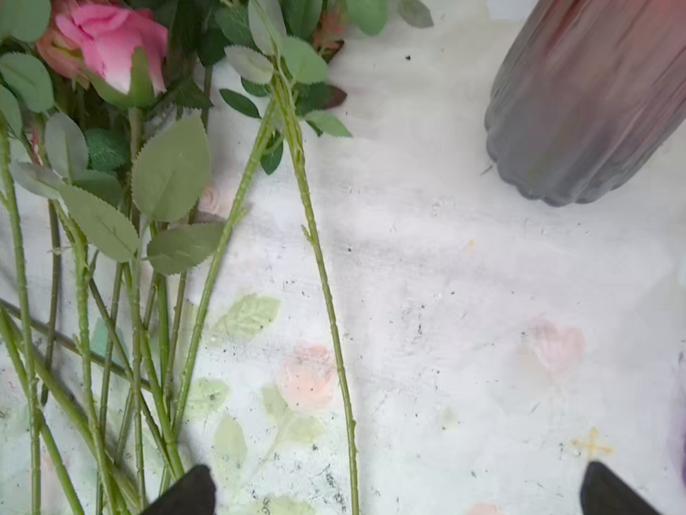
Depth to the surface at (159, 191), please. Give it in inches. Tell me briefly.
Answer: Approximately 11.0 in.
camera to the single green stem near (334, 324) distance pls
Give it in inches. Tell me briefly.
Answer: Looks like 10.2 in.
Estimate the camera's range to the surface at (99, 319). Give it in inches. Answer in a sentence.
Answer: I'd say 12.9 in.
From this vantage point, how far off is the surface at (231, 140) (inches)? Answer in a sentence.
Answer: The depth is 12.5 in.
